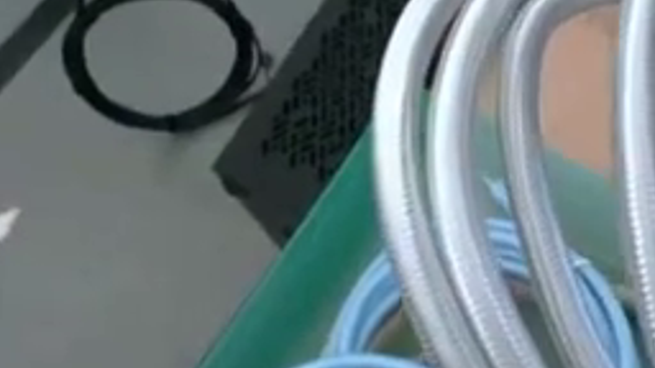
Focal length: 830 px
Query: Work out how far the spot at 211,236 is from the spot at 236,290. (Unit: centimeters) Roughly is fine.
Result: 11 cm.
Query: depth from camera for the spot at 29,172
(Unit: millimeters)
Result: 1630 mm.
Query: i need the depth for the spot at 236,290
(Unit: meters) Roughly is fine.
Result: 1.41 m.
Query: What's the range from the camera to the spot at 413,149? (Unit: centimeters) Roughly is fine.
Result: 11 cm.
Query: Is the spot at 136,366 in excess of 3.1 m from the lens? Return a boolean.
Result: False
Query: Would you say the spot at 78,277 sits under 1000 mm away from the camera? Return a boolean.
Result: False
